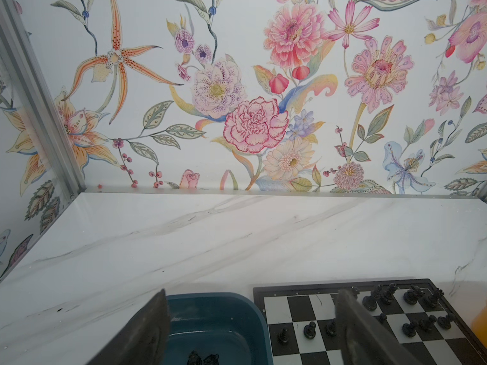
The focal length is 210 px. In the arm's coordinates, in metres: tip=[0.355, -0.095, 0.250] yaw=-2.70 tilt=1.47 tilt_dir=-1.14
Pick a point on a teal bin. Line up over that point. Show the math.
Teal bin: pixel (231, 324)
Going straight down, the gripper lands: below the image
Gap right in the image ≈ -0.004 m
Gap up in the image ≈ 0.100 m
Image right, in the arm's axes = (cos(yaw), sin(yaw)) = (cos(-2.70), sin(-2.70)) = (-0.904, -0.427)
Image up, in the arm's axes = (-sin(yaw), cos(yaw)) = (0.427, -0.904)
Move = gap right × image right + gap up × image up = -0.004 × (-0.904, -0.427) + 0.100 × (0.427, -0.904) = (0.046, -0.089) m
Target = tip + move = (0.355, -0.095) + (0.046, -0.089) = (0.401, -0.184) m
Length of the move = √(0.046² + (-0.089)²) = 0.100 m
Lined up already (within 0.02 m)? 0.100 ≥ 0.02, so no
